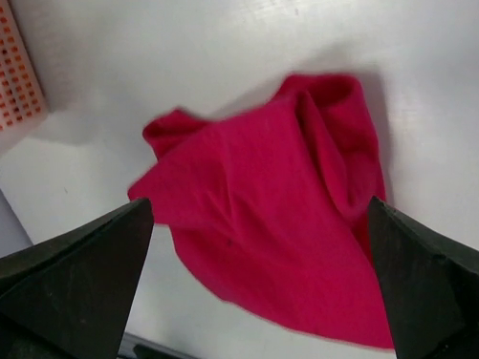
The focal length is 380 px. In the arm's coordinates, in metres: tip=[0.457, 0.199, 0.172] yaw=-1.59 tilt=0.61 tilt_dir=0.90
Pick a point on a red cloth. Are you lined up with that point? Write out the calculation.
Red cloth: at (262, 191)
Spot straight below the gripper: (362, 103)
Error right in the image ≈ -0.056 m
Error up in the image ≈ -0.068 m
Image right, in the arm's axes = (cos(yaw), sin(yaw)) = (cos(-1.59), sin(-1.59)) = (-0.019, -1.000)
Image up, in the arm's axes = (-sin(yaw), cos(yaw)) = (1.000, -0.019)
Move = error right · image right + error up · image up = -0.056 · (-0.019, -1.000) + (-0.068) · (1.000, -0.019) = (-0.067, 0.057) m
Goal = tip + move = (0.457, 0.199) + (-0.067, 0.057) = (0.390, 0.256) m
Length of the move = √((-0.067)² + 0.057²) = 0.088 m
Lined up (within 0.02 m)? 0.088 ≥ 0.02, so no
